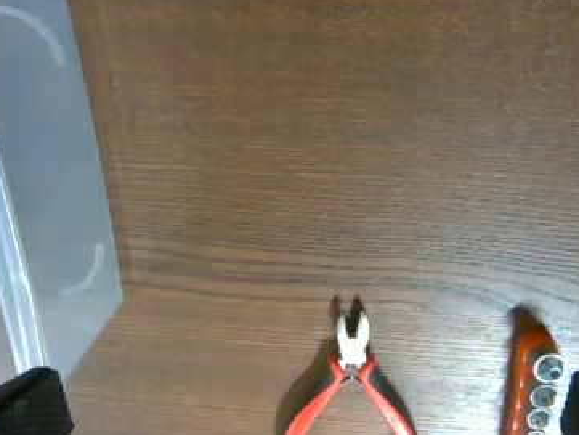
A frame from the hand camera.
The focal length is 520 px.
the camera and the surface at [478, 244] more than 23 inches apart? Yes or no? No
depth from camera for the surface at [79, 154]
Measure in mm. 241 millimetres
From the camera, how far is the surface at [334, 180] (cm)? 25.1 centimetres
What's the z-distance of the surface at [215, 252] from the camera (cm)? 27.1 centimetres
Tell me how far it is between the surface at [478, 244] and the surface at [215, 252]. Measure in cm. 13.2 centimetres
